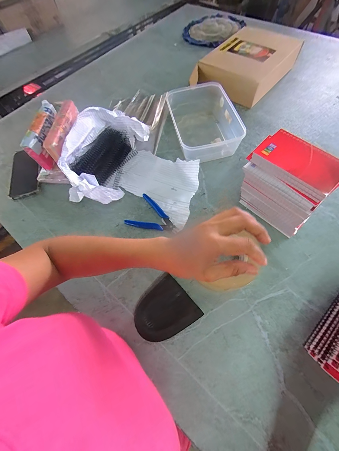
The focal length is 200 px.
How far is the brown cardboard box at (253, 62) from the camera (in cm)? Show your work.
Endpoints: (189, 83), (302, 40)
Actual size ~ 40.1 cm
Size in pixels = sqrt((302 - 189)**2 + (83 - 40)**2) = 121 px
Distance from the camera = focal length * actual size / size in pixels = 200 * 40.1 / 121 = 66.3 cm
